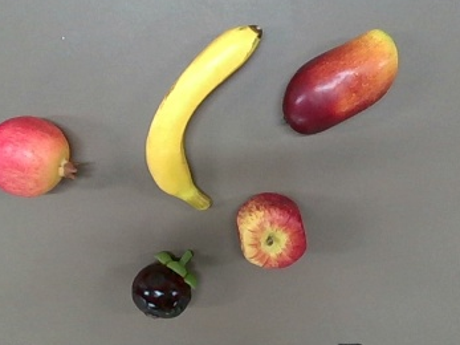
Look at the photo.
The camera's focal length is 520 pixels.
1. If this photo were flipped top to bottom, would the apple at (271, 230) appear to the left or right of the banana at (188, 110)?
right
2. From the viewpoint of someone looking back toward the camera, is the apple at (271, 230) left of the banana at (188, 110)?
yes
